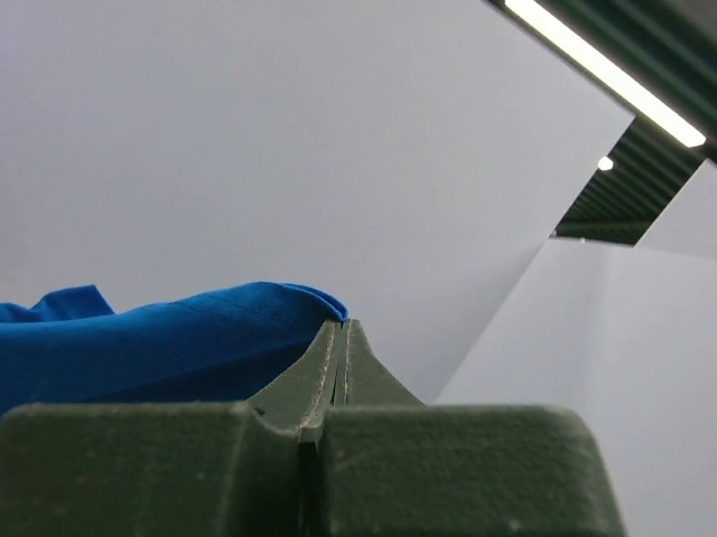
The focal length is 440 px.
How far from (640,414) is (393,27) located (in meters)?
0.725

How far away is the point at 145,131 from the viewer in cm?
80.5

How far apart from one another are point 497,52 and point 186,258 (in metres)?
0.692

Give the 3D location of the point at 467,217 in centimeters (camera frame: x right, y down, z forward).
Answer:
(20.1, -10.1, 83.3)

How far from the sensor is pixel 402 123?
0.811 m

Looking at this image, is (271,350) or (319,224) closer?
(271,350)

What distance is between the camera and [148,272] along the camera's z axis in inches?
32.60

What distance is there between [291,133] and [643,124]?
1916mm

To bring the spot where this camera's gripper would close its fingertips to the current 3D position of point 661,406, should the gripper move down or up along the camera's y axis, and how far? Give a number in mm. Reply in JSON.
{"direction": "down", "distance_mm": 138}

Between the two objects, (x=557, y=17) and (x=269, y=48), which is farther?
(x=557, y=17)

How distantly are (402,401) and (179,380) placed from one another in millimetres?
119

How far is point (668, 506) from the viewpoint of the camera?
1.450ft

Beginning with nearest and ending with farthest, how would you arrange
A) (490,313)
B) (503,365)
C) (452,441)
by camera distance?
(452,441), (503,365), (490,313)

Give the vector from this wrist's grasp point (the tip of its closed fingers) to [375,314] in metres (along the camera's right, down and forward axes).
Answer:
(0.034, 0.066, 0.703)

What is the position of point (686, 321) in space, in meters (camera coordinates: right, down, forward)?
(0.406, 0.064, 0.543)

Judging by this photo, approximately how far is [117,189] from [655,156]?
233.2cm

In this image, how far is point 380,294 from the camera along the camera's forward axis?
0.848 metres

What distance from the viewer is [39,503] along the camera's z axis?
3.0cm

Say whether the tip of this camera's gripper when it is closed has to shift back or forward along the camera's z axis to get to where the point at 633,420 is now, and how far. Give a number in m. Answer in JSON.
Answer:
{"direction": "forward", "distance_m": 0.373}

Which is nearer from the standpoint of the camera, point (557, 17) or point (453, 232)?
point (453, 232)

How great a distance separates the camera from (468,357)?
869 millimetres

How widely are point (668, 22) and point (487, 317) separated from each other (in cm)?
157.2

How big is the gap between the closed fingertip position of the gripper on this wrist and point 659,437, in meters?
0.509

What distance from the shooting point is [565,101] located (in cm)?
80.8

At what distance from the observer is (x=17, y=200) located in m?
0.811

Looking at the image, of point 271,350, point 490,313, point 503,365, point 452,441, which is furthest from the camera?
point 490,313

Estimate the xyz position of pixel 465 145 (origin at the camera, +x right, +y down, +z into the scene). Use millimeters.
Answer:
(193, -233, 817)
